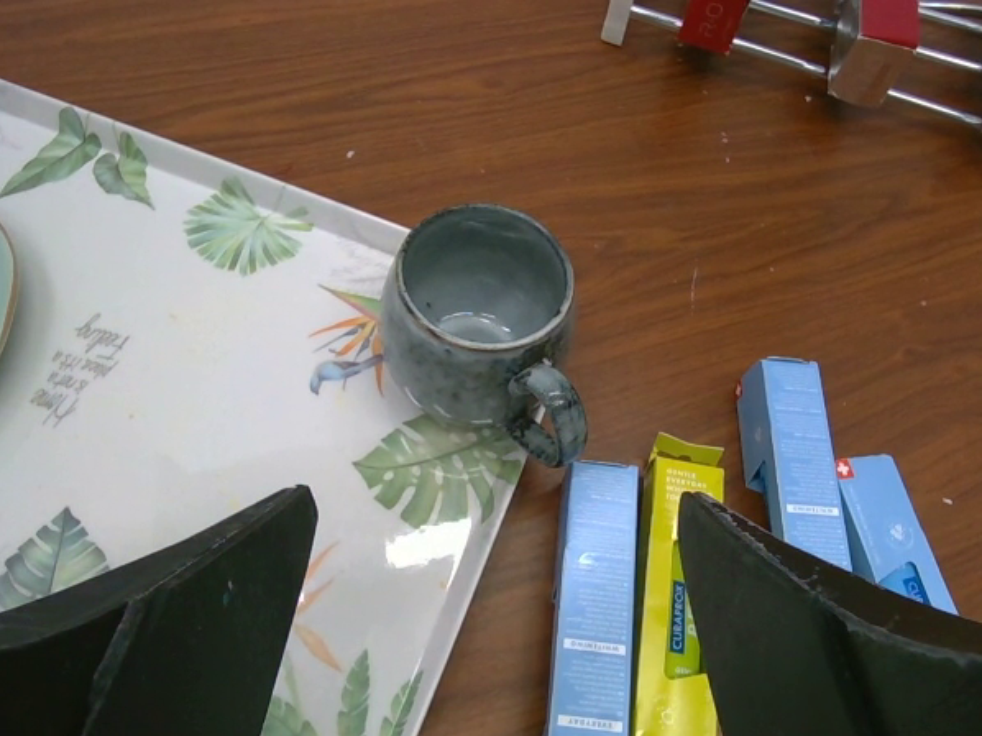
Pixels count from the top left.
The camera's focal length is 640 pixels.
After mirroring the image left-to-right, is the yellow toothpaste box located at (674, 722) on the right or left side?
left
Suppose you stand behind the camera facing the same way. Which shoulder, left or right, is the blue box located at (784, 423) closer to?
right
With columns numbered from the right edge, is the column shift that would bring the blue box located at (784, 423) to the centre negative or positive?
positive
